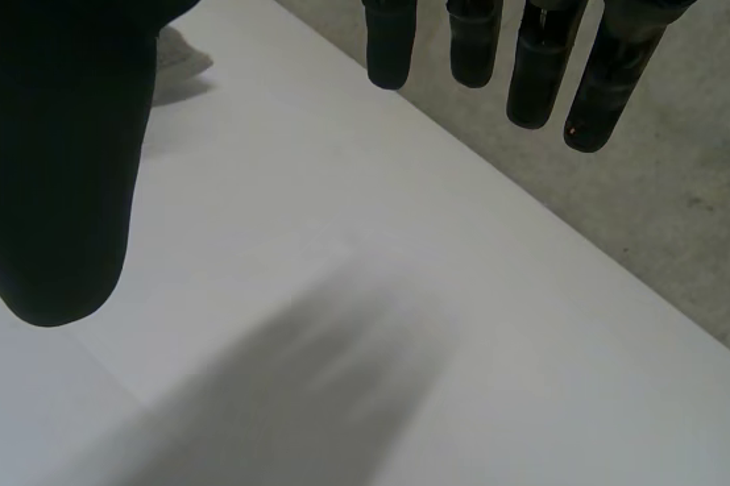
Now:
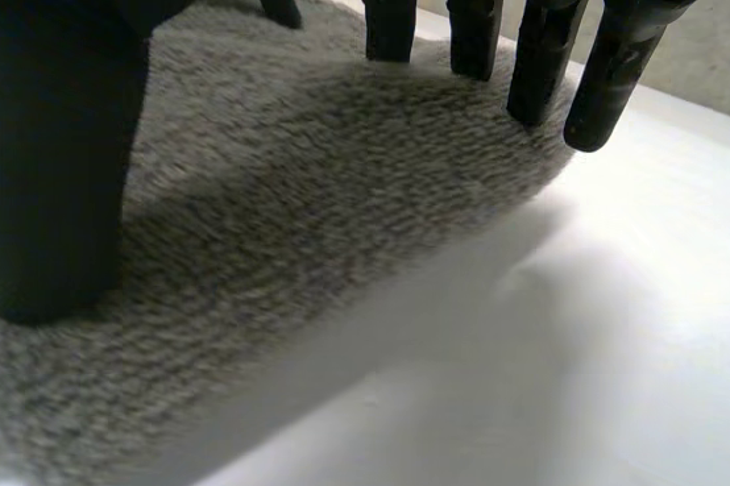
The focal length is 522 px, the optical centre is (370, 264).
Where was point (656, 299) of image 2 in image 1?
[160, 214]
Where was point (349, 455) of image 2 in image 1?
out of view
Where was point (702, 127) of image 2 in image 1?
[338, 85]
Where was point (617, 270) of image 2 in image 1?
[144, 193]
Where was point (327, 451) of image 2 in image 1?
out of view
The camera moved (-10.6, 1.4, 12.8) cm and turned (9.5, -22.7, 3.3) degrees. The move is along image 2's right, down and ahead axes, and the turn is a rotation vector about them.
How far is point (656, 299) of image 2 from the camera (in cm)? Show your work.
Match in image 1: (160, 214)
Lens distortion: small
With the camera's turn undone = (160, 214) rotated by (-9.5, 22.7, -3.3) degrees = (378, 308)
Disparity in x = 378 - 656 = -278 px
Pixels from centre = 378 - 370 = 8 px
Depth = (focal length * move right - pixels from centre * move ahead) / disparity = (522 * (-10.6) - 8 * 12.8) / (-278) = (-5533.2 - 102.4) / (-278) = -5635.6 / (-278) = 20.3 cm
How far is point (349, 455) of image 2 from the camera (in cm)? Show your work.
Match in image 1: out of view, so can't triangulate
Depth by eye ≈ 12.6 cm
